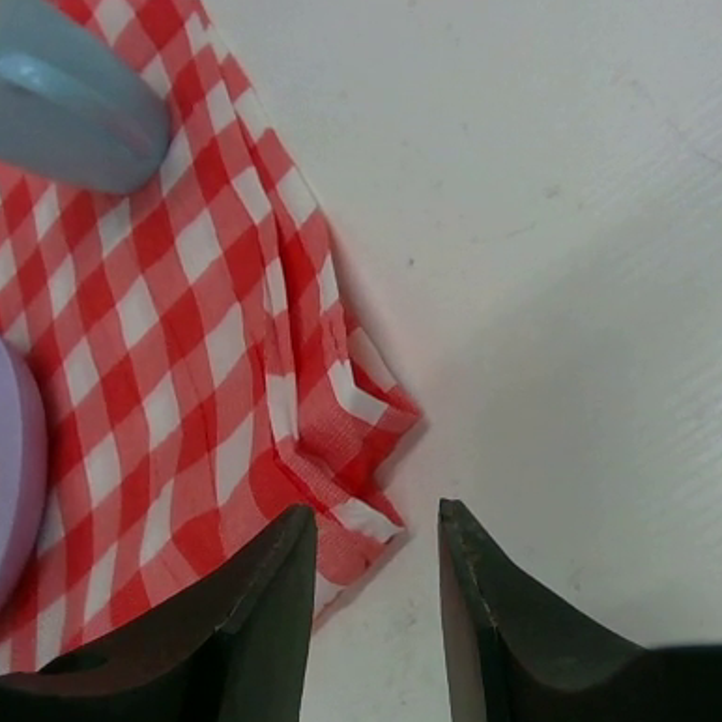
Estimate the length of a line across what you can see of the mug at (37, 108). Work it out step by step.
Real span ~ 7.2 cm
Opposite edges: (16, 165), (72, 20)
Span in pixels = sqrt((72 - 16)**2 + (165 - 20)**2) = 155 px
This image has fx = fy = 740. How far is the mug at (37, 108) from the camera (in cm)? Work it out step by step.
Depth = focal length * real span / span in pixels = 740 * 7.2 / 155 = 34.4 cm
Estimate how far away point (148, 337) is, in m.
0.372
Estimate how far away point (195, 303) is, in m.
0.353
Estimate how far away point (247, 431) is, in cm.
28.8
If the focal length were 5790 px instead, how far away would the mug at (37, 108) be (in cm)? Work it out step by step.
Depth = focal length * real span / span in pixels = 5790 * 7.2 / 155 = 269.0 cm
